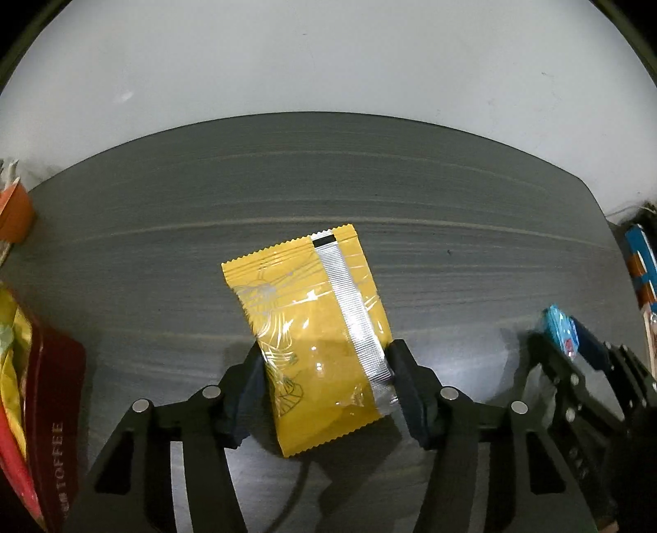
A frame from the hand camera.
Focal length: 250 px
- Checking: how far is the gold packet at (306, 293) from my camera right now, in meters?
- The distance from the camera to the gold packet at (306, 293) is 0.111m.
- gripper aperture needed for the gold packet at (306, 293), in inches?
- The gold packet at (306, 293) is approximately 2.3in in width.
